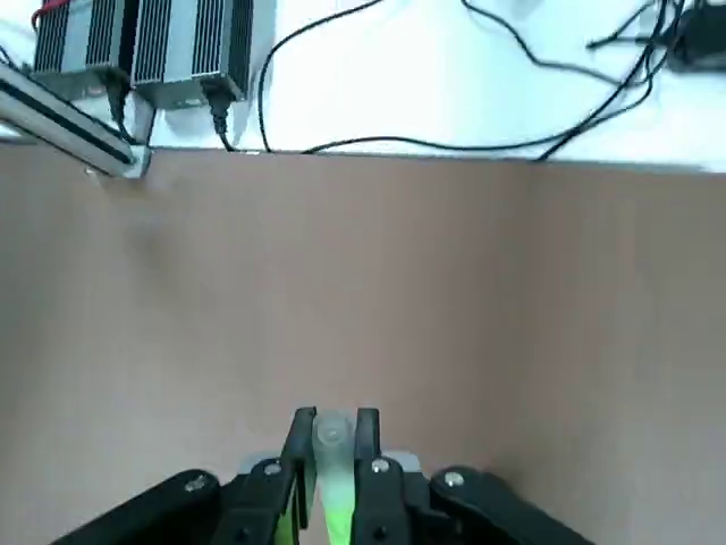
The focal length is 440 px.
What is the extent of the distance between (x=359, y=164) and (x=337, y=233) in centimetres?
8.0

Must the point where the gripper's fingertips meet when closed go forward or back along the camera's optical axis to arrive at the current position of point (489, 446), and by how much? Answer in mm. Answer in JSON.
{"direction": "forward", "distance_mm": 242}

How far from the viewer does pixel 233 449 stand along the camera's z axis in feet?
1.460

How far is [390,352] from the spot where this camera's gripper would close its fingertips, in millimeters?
279

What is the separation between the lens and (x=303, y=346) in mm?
451

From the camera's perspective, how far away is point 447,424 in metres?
0.409

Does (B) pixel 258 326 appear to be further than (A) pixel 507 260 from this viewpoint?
Yes

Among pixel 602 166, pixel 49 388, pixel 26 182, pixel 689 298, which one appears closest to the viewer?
pixel 689 298

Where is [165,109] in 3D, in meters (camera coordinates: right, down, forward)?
(-0.249, -0.206, 0.545)

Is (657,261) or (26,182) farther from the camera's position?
(26,182)

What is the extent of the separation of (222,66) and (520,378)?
44.4cm

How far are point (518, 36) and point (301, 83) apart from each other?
247 millimetres

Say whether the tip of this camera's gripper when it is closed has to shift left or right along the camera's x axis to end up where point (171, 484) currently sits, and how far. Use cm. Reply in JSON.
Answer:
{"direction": "left", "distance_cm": 3.7}

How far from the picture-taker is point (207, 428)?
1.491 ft

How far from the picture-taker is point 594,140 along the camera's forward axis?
436mm

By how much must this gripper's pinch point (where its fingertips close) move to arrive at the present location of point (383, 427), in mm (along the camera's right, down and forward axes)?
(27, 92, 264)

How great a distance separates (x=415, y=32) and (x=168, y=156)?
12.80 inches

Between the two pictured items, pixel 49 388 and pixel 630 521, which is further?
pixel 49 388

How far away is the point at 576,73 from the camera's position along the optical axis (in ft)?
1.482

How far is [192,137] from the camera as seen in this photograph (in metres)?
0.531

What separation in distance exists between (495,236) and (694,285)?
178mm

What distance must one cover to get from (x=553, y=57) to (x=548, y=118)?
7.0cm

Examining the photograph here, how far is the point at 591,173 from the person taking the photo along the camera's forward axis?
0.426 metres

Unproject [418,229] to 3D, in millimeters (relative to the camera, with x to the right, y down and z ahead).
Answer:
(55, -46, 450)

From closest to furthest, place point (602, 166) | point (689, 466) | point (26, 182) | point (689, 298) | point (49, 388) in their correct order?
1. point (689, 466)
2. point (689, 298)
3. point (602, 166)
4. point (49, 388)
5. point (26, 182)

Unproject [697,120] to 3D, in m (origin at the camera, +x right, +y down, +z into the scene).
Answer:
(0.321, -0.148, 0.421)

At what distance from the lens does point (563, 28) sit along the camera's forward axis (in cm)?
46.3
